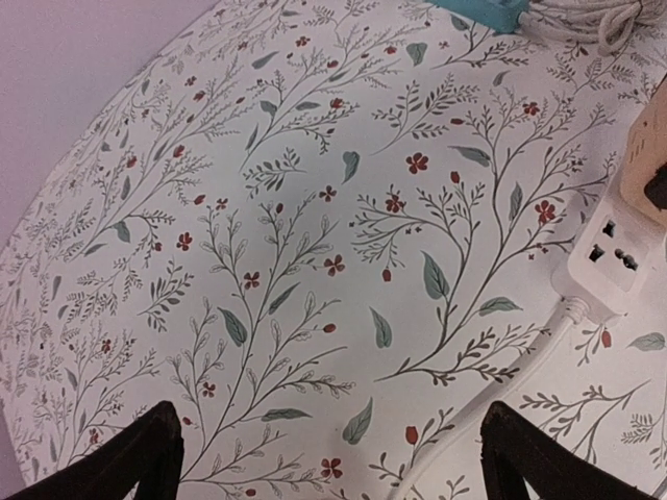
- Tell me how far into the scene the surface at (449, 90) sits, measured from the camera. In cm, please. Answer in a sentence.
- Its depth is about 25.8 cm.
- Is it more than 11 cm from the camera to the surface at (583, 449)? (Y/N)
- Y
- Which of these two is further from the camera: the surface at (408, 460), the surface at (383, 51)? Tell me briefly.
- The surface at (383, 51), by depth.
